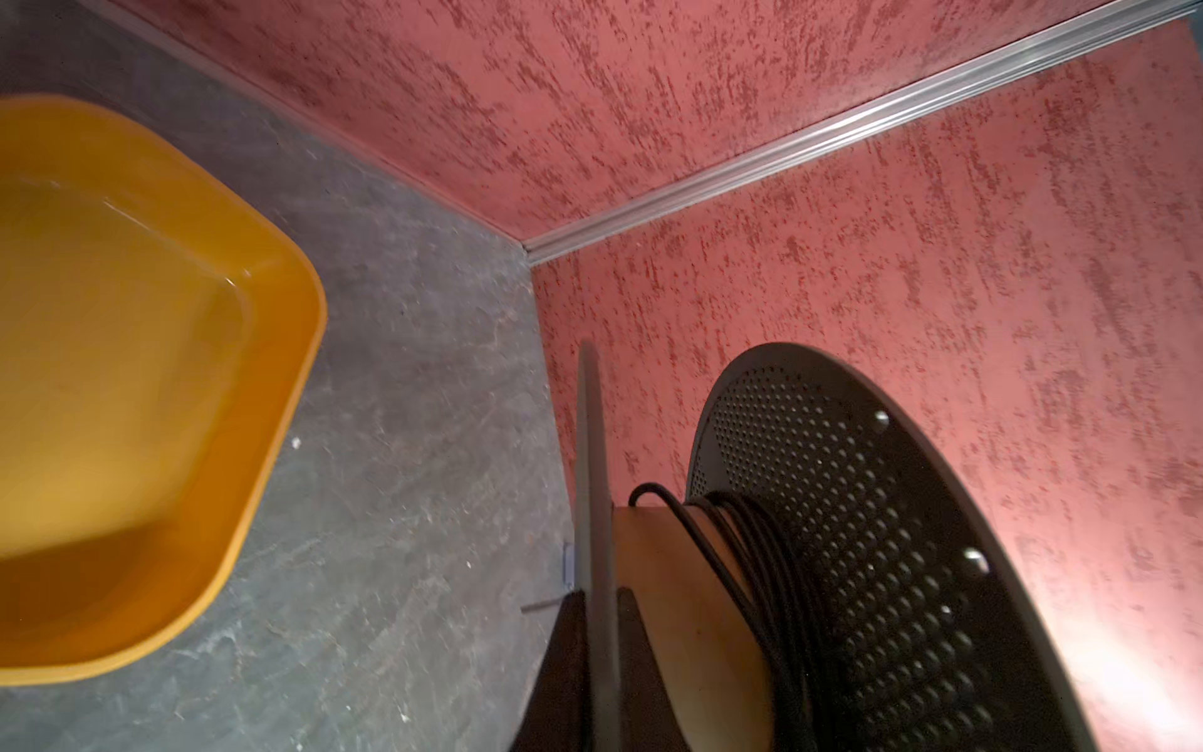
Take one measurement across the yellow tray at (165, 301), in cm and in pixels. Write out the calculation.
Actual size ~ 25.1 cm
Opposite edges: (162, 140), (162, 643)
Size in the image = 643 - 140 = 503 px
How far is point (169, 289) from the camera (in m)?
0.28
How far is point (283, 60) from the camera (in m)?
0.37
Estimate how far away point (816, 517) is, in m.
0.11
